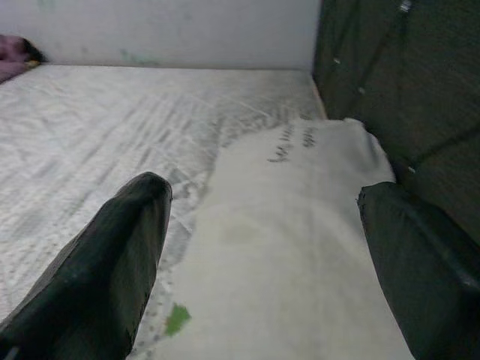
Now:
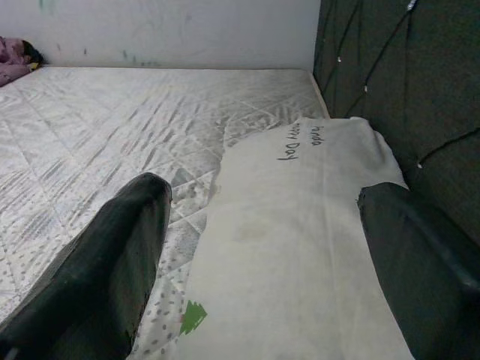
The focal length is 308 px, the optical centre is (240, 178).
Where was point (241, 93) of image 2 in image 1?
[239, 93]
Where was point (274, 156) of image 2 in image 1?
[265, 157]
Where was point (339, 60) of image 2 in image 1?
[336, 61]
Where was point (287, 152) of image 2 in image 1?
[279, 154]
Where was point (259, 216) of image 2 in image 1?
[247, 218]
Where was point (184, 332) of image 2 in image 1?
[169, 335]
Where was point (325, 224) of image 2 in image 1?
[312, 227]
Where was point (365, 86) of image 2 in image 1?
[361, 88]
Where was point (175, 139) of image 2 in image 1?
[171, 139]
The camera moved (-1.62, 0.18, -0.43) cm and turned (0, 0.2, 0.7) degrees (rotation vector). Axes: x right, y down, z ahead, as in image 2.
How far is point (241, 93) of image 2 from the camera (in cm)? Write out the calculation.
Match in image 1: (239, 93)
Lens distortion: small
Corrected for the turn = (239, 93) rotated by (0, -0.2, -0.7) degrees = (237, 93)
Disparity in x = 237 - 241 = -4 px, too small to triangulate
Depth ≈ 114.6 cm
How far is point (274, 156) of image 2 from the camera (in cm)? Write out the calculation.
Match in image 1: (265, 157)
Lens distortion: small
Corrected for the turn = (265, 157) rotated by (0, -0.2, -0.7) degrees = (264, 157)
Disparity in x = 264 - 274 = -10 px
Pixels from centre = 264 - 240 = 24 px
Depth = (focal length * move right - pixels from centre * move ahead) / disparity = (308 * (-1.62) - 24 * (-0.43)) / (-10) = (-498.96 - (-10.32)) / (-10) = -488.64 / (-10) = 48.9 cm
